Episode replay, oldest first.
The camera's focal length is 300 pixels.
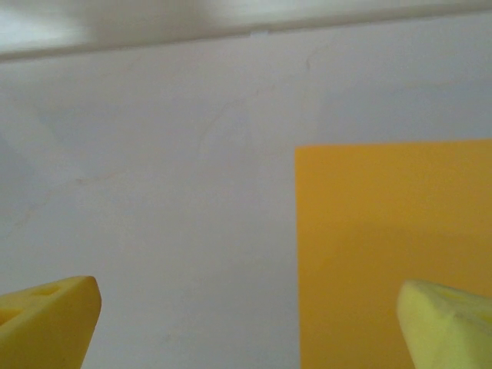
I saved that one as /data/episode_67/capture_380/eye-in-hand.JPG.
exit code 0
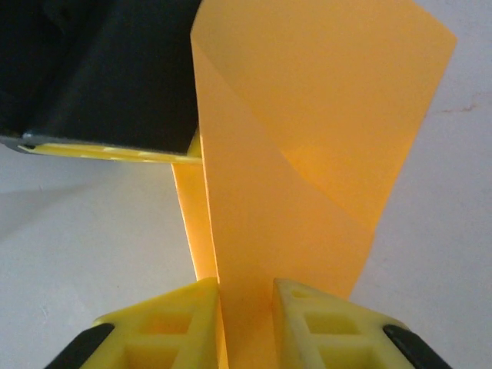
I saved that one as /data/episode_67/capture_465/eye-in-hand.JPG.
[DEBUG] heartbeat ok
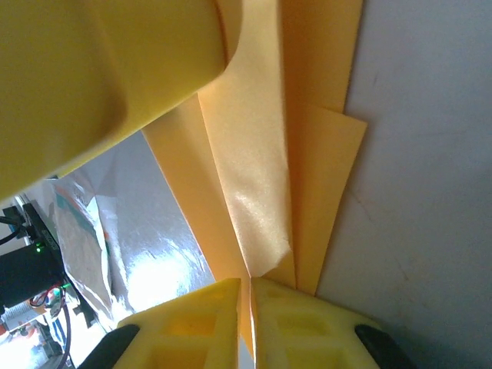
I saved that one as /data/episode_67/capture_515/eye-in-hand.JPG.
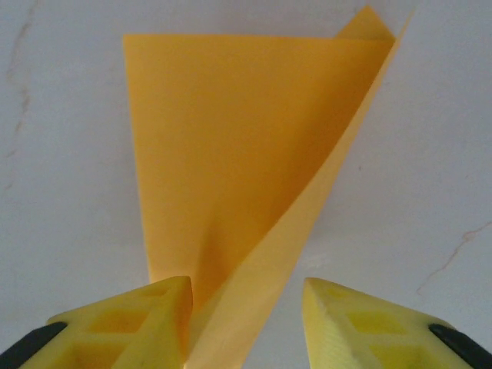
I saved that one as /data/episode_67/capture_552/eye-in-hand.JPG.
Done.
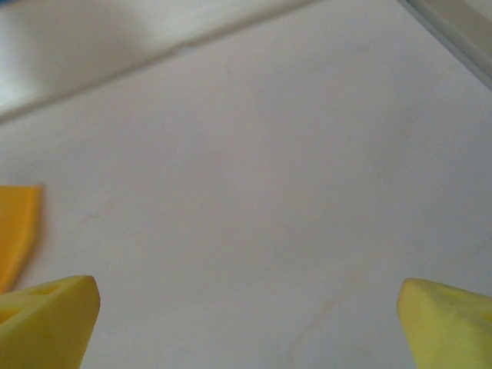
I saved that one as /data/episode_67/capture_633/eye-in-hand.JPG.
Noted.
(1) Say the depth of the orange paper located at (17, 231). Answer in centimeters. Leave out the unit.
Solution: 34.5
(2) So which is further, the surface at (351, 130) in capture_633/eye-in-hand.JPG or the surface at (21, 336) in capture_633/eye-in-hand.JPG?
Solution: surface at (351, 130) in capture_633/eye-in-hand.JPG
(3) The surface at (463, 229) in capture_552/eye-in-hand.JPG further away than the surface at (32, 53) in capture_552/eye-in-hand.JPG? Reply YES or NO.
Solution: YES
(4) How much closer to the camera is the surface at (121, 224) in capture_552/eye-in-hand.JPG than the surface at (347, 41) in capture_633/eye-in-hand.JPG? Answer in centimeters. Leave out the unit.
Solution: 27.7
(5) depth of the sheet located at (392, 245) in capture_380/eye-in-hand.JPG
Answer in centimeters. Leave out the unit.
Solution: 18.9
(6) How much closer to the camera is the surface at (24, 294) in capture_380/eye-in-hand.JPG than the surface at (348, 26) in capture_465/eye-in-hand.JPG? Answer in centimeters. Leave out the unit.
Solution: 5.3
